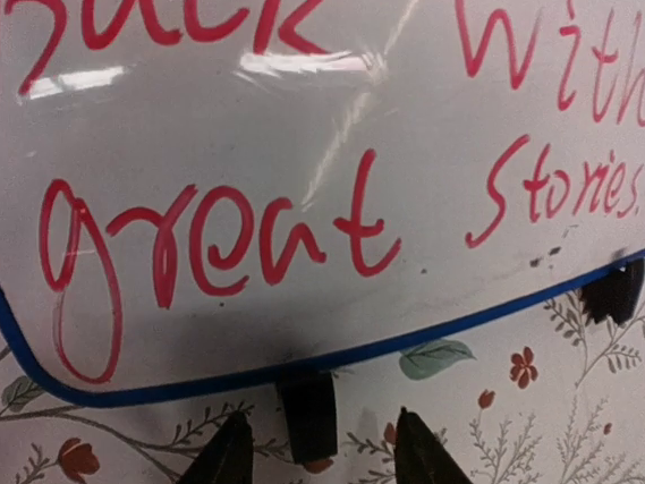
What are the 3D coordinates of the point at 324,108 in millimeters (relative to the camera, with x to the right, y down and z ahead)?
(0, -27, 74)

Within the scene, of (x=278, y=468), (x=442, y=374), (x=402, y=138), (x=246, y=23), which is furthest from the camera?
(x=442, y=374)

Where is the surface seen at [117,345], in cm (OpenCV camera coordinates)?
(-5.0, 2.5, 8.3)

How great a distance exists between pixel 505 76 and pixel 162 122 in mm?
79

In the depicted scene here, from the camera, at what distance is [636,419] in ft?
0.48

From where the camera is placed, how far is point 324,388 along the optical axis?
0.10 m

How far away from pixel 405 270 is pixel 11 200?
0.09 metres

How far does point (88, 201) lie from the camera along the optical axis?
6.7 centimetres

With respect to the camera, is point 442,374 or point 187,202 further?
point 442,374

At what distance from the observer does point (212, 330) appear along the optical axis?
8.9 centimetres

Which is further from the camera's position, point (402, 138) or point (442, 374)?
point (442, 374)

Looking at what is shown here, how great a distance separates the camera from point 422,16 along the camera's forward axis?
0.230 ft

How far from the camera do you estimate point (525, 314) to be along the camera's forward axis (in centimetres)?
15.1

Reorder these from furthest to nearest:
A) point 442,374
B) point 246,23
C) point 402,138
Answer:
point 442,374 → point 402,138 → point 246,23

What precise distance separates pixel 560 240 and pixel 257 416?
0.388 feet

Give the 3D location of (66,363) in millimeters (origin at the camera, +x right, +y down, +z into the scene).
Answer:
(-65, 31, 80)

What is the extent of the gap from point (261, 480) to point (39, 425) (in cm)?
7.8

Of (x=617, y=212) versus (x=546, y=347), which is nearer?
(x=617, y=212)

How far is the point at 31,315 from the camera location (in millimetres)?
72

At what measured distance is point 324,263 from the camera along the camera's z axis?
90 millimetres

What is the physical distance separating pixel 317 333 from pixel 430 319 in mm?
35

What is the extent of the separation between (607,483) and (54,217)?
0.24 meters

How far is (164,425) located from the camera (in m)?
0.11
